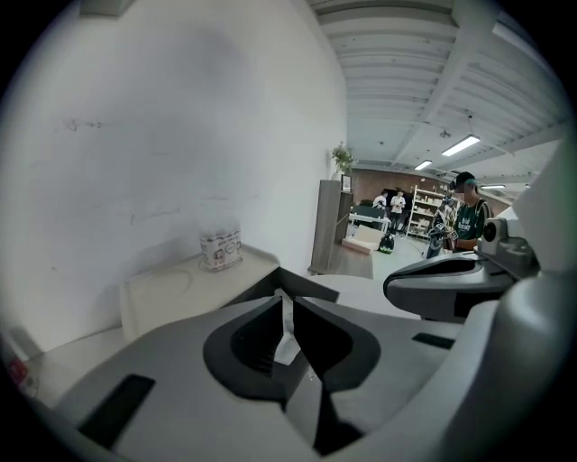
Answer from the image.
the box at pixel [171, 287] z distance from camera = 15.1 cm.
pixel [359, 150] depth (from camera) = 350.7 cm.
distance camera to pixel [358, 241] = 142.0 cm.
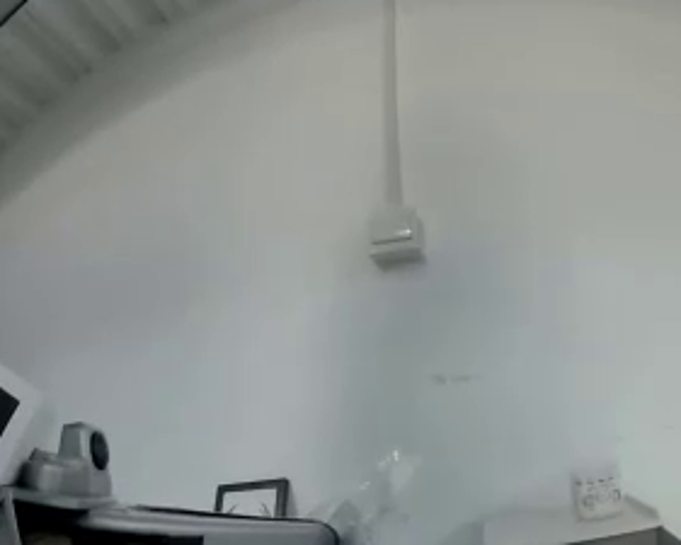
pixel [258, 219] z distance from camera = 83.5 cm.
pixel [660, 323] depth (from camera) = 46.2 cm.
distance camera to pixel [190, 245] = 89.0 cm.
